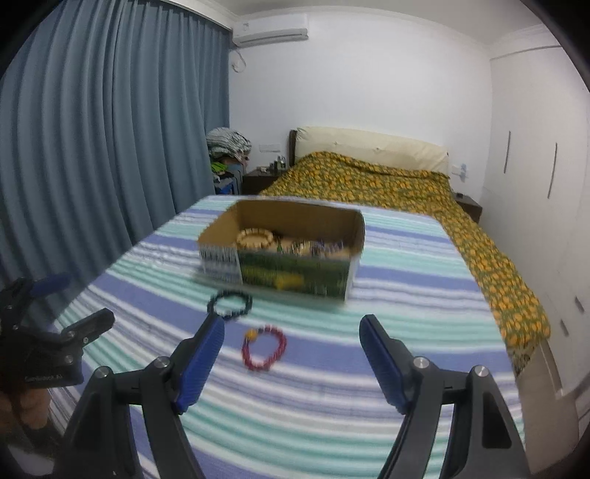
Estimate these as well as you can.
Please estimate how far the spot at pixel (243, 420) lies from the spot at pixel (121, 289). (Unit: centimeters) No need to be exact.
approx 38 centimeters
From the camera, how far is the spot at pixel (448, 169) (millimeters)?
Close to 1971 millimeters.
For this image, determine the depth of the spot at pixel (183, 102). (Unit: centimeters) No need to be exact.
Around 141 centimeters.
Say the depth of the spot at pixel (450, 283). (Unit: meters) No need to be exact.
Approximately 0.39 meters.
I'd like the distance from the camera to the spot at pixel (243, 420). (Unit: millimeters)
Looks like 204 millimeters.
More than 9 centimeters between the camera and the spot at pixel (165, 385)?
No.
